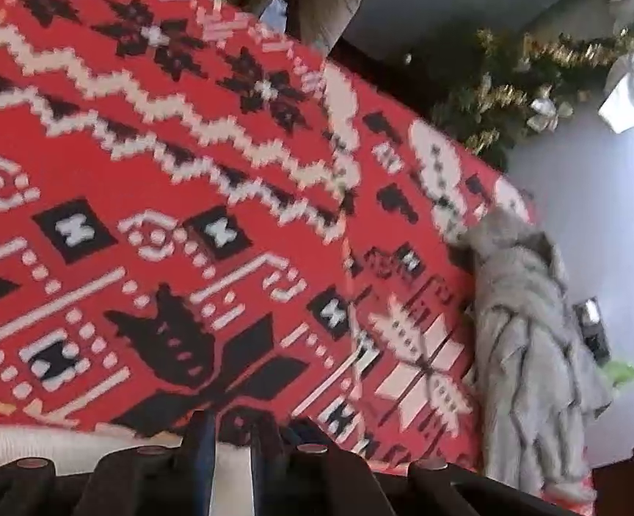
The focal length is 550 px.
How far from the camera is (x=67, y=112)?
23.2 centimetres

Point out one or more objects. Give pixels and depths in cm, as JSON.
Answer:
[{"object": "grey garment", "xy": [526, 345], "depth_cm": 37.4}, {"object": "red patterned tablecloth", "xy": [130, 117], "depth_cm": 25.7}]

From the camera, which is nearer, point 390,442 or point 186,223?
point 186,223

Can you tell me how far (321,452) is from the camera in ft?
0.33

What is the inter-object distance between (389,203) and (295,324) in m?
0.14

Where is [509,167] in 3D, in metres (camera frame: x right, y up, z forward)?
(0.559, 0.262, 1.496)

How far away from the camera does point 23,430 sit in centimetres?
12.2

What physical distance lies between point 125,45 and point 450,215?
278 mm

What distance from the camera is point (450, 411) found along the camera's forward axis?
328 mm

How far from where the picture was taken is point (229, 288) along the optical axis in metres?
0.25

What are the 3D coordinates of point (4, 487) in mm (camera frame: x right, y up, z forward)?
(-50, -37, 73)

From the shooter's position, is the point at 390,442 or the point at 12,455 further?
the point at 390,442

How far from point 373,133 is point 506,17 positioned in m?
1.32

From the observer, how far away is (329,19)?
978 millimetres

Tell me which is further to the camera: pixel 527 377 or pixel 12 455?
pixel 527 377

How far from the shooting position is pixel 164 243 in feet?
0.78

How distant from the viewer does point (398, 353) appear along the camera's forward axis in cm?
31.6

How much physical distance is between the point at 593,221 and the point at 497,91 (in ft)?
1.34
